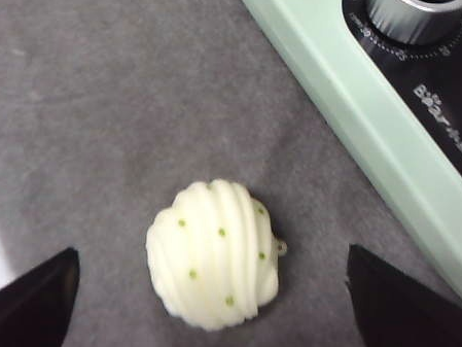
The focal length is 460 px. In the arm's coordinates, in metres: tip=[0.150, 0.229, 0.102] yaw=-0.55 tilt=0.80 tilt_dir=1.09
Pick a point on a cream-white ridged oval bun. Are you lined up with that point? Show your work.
Cream-white ridged oval bun: at (214, 254)
Spot straight below the gripper: (222, 285)
Gap right in the image ~ -0.003 m
Gap up in the image ~ 0.010 m
Image right, in the arm's axes = (cos(yaw), sin(yaw)) = (cos(-0.55), sin(-0.55)) = (0.853, -0.523)
Image up, in the arm's axes = (-sin(yaw), cos(yaw)) = (0.523, 0.853)
Move = gap right * image right + gap up * image up = -0.003 * (0.853, -0.523) + 0.010 * (0.523, 0.853) = (0.003, 0.010) m
Goal = tip + move = (0.150, 0.229) + (0.003, 0.010) = (0.153, 0.239) m
Distance to move = sqrt(0.003**2 + 0.010**2) = 0.010 m
Lined up (within 0.02 m)? 0.010 < 0.02, so yes
